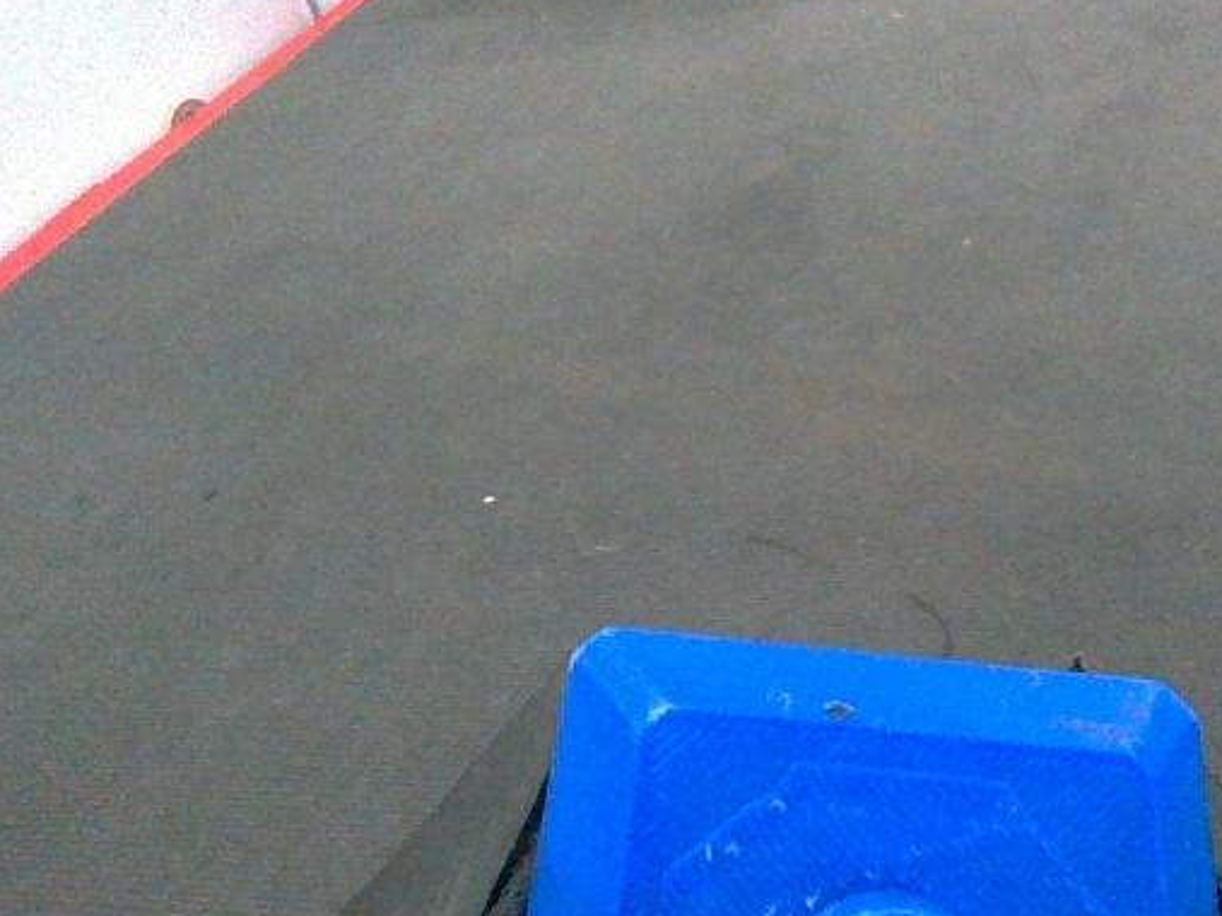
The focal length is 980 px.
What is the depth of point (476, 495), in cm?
43.6
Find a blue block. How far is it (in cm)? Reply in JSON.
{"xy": [782, 820], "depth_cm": 6.5}
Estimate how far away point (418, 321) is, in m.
0.56
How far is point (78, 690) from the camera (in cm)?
37.8
